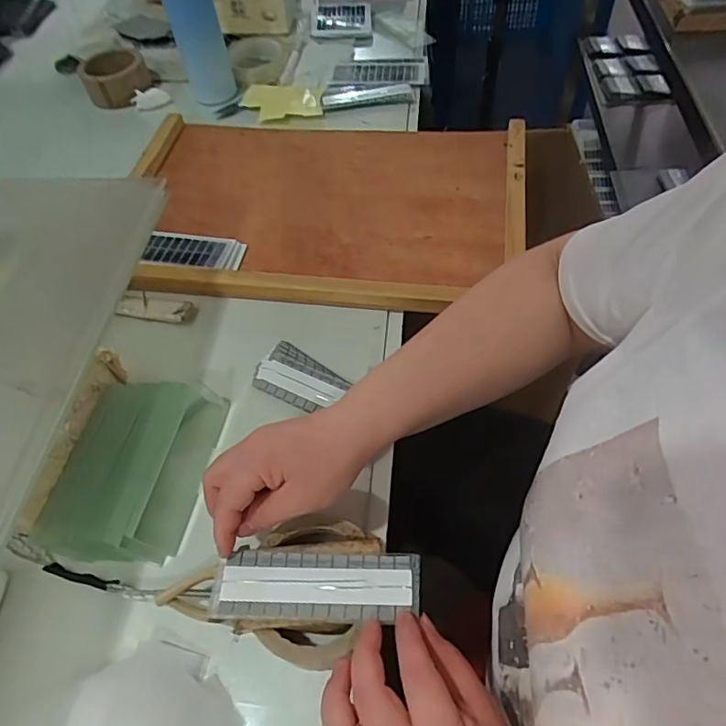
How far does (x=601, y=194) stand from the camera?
4.801 ft

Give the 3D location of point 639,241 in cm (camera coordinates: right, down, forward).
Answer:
(16.3, -7.2, 31.1)

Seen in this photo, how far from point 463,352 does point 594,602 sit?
6.60 inches

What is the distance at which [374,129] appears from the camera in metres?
0.707

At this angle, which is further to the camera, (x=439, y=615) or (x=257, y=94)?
(x=257, y=94)

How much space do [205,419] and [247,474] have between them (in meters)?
0.166

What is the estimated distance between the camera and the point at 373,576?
35.1 cm

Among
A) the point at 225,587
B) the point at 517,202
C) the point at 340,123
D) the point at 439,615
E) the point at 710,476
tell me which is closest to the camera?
the point at 710,476

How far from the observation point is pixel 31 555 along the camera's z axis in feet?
1.332

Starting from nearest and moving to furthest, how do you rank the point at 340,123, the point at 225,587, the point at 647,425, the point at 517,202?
the point at 647,425 < the point at 225,587 < the point at 517,202 < the point at 340,123

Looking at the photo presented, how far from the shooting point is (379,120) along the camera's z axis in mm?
717

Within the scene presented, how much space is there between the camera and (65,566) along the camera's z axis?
16.11 inches

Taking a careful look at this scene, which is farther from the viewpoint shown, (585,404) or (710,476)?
(585,404)

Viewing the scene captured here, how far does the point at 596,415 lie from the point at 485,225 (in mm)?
333

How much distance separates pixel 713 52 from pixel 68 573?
1224 millimetres

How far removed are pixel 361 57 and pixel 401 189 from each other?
318 millimetres

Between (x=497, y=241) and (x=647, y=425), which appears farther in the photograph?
(x=497, y=241)

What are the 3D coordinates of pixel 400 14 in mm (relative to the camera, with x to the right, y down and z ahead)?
(64, -600, 906)

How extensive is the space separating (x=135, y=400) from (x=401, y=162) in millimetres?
430

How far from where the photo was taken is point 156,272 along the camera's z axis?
0.558 m

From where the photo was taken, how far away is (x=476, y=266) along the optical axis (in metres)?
0.561

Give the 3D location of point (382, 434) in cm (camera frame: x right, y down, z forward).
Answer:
(1.3, 4.8, 34.9)

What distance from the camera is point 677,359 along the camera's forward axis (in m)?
0.257
